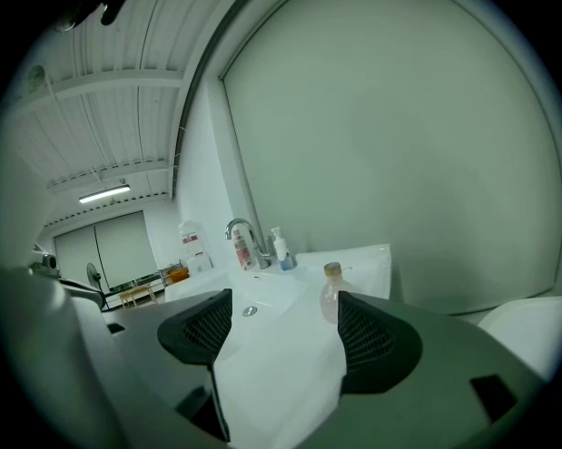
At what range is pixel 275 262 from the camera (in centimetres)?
62.8

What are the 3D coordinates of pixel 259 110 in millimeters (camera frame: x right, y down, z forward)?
(-139, -734, 724)

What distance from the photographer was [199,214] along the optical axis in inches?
59.48

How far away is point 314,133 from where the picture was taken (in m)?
0.532

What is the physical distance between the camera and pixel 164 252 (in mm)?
3248

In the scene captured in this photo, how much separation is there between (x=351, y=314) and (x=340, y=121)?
0.629 metres

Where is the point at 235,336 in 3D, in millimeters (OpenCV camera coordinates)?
(-159, 393, 391)

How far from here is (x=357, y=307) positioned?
0.062 m

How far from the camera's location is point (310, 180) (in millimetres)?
599

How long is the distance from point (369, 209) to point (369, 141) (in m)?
0.248

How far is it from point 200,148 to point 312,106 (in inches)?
44.22

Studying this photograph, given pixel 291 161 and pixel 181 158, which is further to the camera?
pixel 181 158

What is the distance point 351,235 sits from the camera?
0.516 m

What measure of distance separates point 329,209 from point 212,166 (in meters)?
0.905

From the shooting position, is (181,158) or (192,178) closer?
(192,178)

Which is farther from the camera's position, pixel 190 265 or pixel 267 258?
pixel 190 265

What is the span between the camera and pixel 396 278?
1.345 ft

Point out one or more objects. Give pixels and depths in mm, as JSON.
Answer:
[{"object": "bottle", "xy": [331, 288], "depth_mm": 223}]
